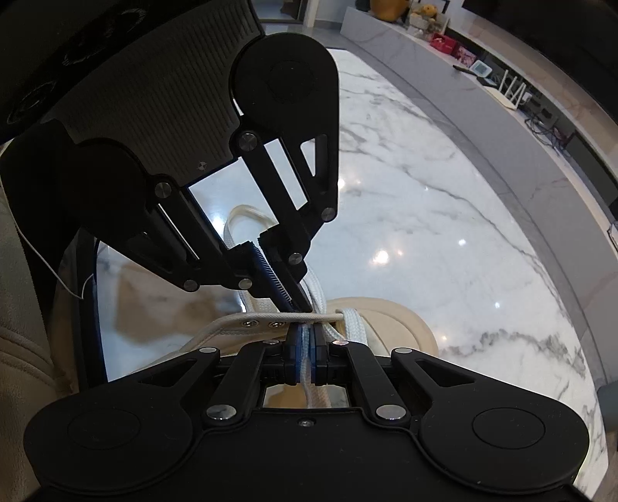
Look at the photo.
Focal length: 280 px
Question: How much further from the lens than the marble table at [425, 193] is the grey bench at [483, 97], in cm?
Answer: Approx. 80 cm

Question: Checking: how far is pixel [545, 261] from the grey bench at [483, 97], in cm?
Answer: Approx. 91 cm

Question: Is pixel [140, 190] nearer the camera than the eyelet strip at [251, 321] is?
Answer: Yes

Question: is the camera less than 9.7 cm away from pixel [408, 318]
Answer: No

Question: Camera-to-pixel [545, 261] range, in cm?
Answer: Approx. 100 cm

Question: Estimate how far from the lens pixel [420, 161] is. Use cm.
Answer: Approx. 41 cm

